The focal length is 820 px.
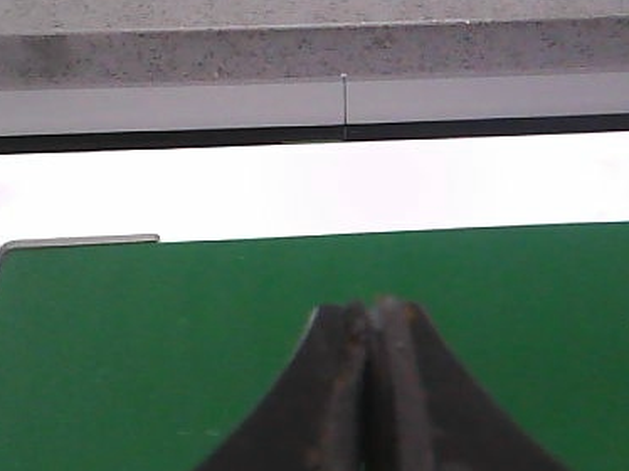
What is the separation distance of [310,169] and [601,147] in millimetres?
202

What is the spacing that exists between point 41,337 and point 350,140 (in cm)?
28.1

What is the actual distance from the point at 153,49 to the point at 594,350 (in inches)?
13.04

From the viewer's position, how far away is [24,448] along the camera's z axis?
33.8 cm

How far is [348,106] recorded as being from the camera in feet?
1.879

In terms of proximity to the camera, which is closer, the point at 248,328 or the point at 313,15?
the point at 248,328

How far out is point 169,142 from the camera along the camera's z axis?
1.957 ft

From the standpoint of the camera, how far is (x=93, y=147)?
59.6 centimetres

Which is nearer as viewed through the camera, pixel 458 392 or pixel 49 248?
pixel 458 392

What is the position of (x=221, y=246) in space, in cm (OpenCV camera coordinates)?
(-4.6, 0.5, 41.3)

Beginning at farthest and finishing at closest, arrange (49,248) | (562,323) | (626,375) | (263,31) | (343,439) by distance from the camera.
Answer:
(263,31), (49,248), (562,323), (626,375), (343,439)

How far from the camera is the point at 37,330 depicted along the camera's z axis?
38.2cm

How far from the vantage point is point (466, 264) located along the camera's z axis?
393mm

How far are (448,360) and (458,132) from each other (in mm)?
503

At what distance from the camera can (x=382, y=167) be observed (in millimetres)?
558

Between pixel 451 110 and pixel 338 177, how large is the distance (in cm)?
9.7

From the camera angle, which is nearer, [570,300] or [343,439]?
[343,439]

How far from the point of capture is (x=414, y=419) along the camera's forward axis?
0.084 metres

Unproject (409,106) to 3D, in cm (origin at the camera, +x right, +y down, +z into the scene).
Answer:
(6.7, -9.0, 57.2)

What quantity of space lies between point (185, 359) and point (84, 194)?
227 mm

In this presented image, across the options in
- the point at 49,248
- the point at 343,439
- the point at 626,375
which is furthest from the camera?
the point at 49,248

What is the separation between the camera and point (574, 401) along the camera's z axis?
1.095ft

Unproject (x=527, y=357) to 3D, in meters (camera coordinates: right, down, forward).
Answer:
(0.090, 0.052, 0.351)
